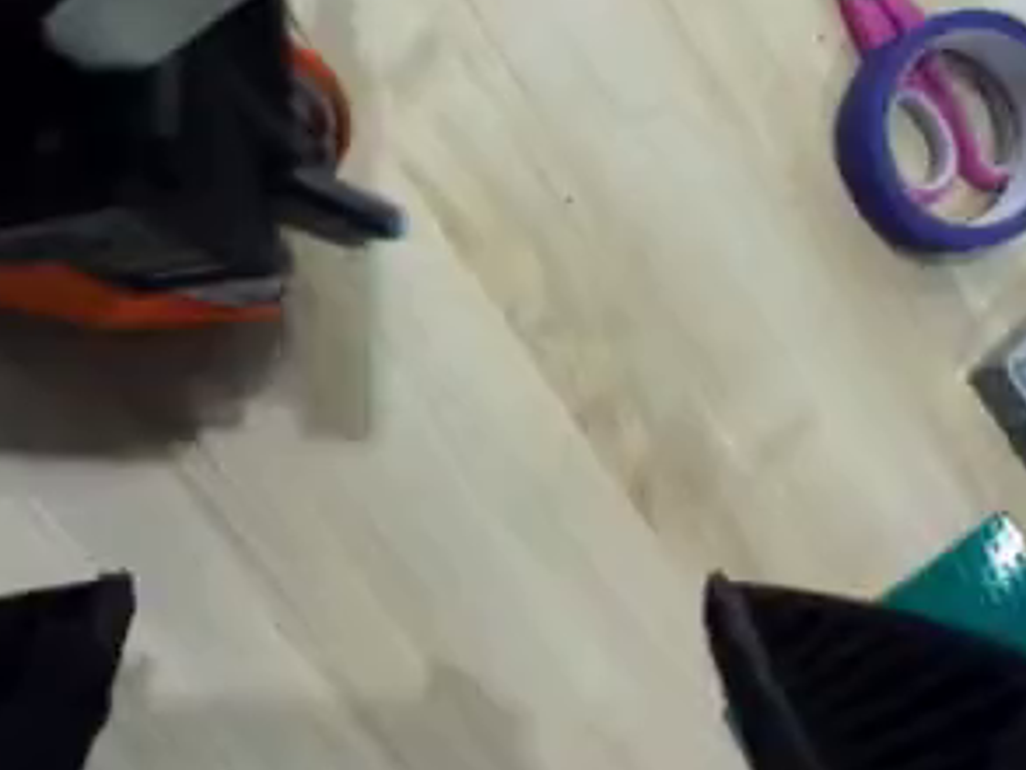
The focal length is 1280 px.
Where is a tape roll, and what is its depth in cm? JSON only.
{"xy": [978, 36], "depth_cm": 52.9}
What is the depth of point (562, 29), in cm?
50.7
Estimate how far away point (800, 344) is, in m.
0.53
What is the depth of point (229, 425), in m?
0.46
